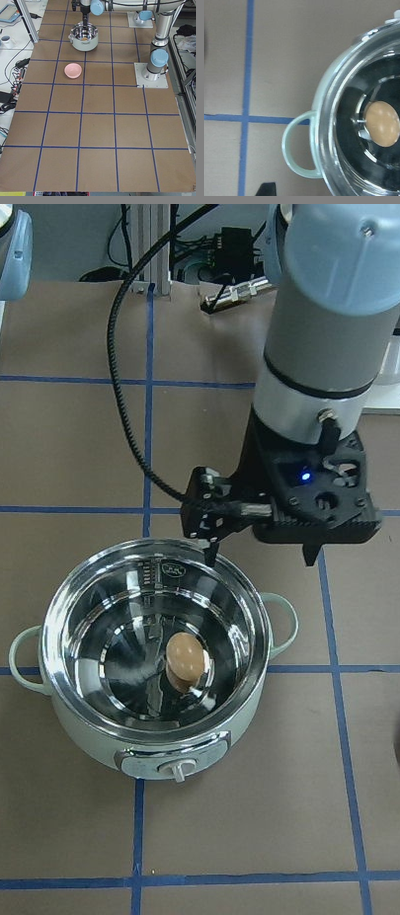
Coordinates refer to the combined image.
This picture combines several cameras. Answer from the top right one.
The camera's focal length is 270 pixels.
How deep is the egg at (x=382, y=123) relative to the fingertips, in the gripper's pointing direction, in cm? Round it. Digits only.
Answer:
18
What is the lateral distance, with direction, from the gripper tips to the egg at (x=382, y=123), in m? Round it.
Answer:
right: 0.05
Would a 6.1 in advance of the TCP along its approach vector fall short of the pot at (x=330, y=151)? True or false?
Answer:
false
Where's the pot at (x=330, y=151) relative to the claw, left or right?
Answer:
left
